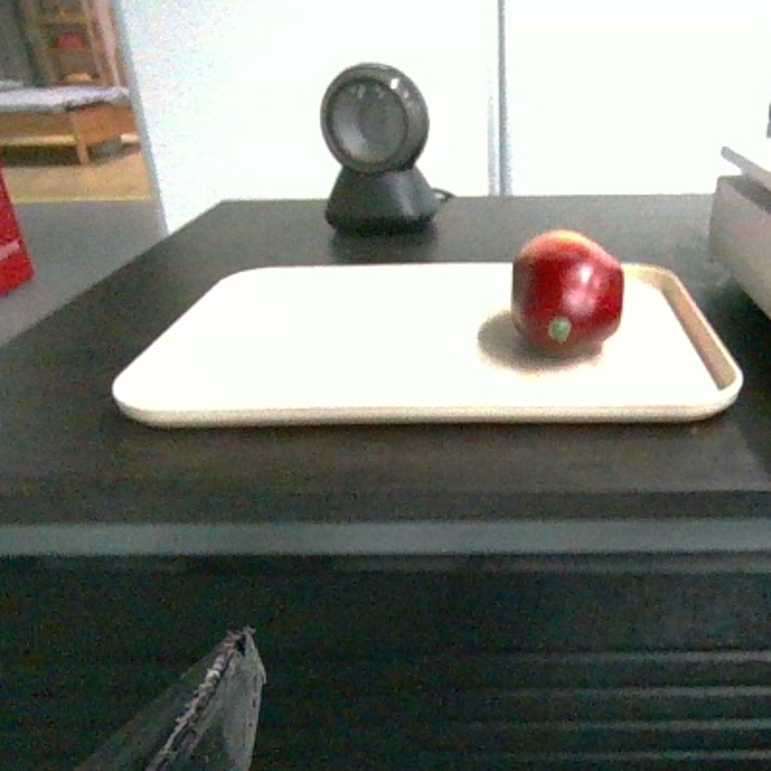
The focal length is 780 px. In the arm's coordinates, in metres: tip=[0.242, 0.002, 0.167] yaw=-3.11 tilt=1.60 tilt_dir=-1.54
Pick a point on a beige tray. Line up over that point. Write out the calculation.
Beige tray: pixel (425, 347)
Where the gripper would land: below the image
Error right in the image ≈ -0.049 m
Error up in the image ≈ 0.351 m
Image right, in the arm's axes = (cos(yaw), sin(yaw)) = (cos(-3.11), sin(-3.11)) = (-1.000, -0.032)
Image up, in the arm's axes = (-sin(yaw), cos(yaw)) = (0.032, -1.000)
Move = error right × image right + error up × image up = -0.049 × (-1.000, -0.032) + 0.351 × (0.032, -1.000) = (0.060, -0.349) m
Goal = tip + move = (0.242, 0.002) + (0.060, -0.349) = (0.302, -0.347) m
Distance to move = √(0.060² + (-0.349)²) = 0.354 m
Lined up before moving (within 0.02 m)? 0.354 ≥ 0.02, so no
